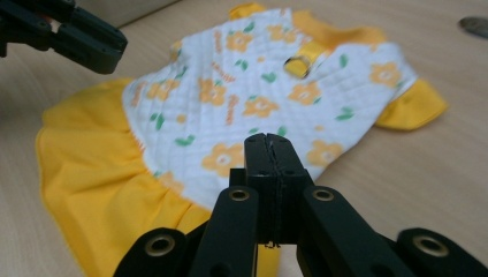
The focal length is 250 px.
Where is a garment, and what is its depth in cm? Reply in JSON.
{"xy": [140, 137], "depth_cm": 19.7}
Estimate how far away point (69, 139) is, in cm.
19.5
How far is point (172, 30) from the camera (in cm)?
31.4
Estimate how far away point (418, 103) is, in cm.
20.9
